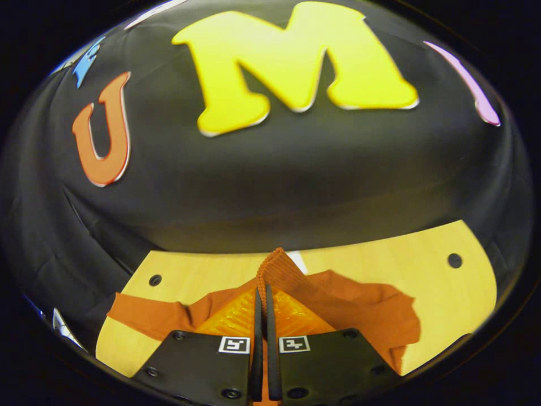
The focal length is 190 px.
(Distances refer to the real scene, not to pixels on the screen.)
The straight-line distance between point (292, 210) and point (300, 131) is 17.3 cm.
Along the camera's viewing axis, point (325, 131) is 27.0 cm out.
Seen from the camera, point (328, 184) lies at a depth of 32.3 cm.
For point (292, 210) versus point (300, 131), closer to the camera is point (300, 131).
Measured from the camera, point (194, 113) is 26.2 cm away.
